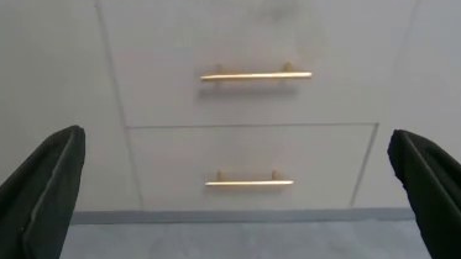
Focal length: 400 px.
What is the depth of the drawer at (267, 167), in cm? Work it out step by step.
Real size ≈ 41.0 cm
Opposite edges: (138, 169), (360, 166)
Apparent size = √((360 - 138)² + (169 - 166)²) = 222 px
Distance from the camera = focal length × real size / apparent size = 400 × 41.0 / 222 = 73.9 cm
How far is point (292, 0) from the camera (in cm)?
51.3
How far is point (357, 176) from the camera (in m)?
0.767
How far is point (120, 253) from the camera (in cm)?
80.4
